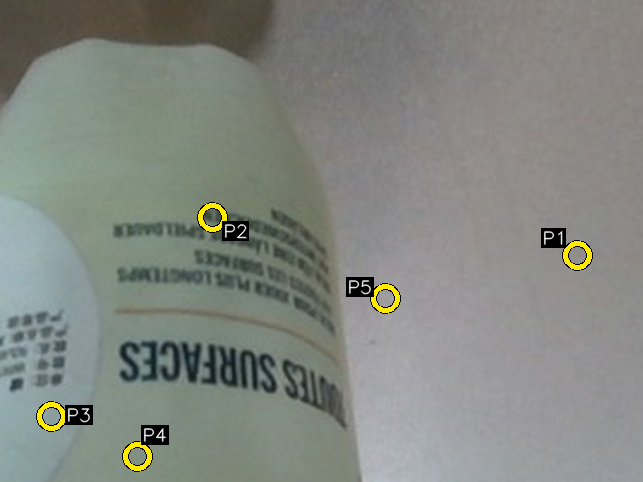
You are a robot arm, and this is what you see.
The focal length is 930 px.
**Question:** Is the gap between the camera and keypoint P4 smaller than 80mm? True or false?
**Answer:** false

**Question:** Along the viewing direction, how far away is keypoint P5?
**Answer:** 296mm

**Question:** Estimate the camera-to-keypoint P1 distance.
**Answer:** 288mm

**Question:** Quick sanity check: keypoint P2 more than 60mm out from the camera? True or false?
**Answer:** true

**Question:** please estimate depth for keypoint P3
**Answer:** 116mm

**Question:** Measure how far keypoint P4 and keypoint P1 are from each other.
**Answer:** 201mm

